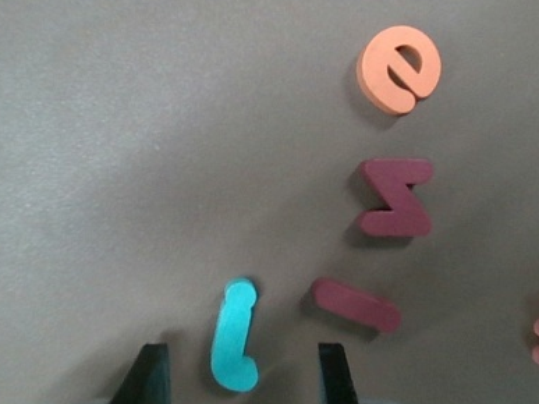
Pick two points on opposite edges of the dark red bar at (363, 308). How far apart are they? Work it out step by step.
Physical size ≈ 3.0 cm
Endpoints: (311, 289), (398, 322)
Size in the image = √((398 − 311)² + (322 − 289)²) = 93 px
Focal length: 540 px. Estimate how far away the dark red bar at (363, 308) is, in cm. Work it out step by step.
Distance from the camera = focal length × physical size / size in the image = 540 × 3.0 / 93 = 17.4 cm
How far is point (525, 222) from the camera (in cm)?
18.1
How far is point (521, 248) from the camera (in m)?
0.18
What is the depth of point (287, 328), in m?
0.17
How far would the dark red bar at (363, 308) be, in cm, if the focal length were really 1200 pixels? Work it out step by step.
Distance from the camera = focal length × physical size / size in the image = 1200 × 3.0 / 93 = 38.7 cm
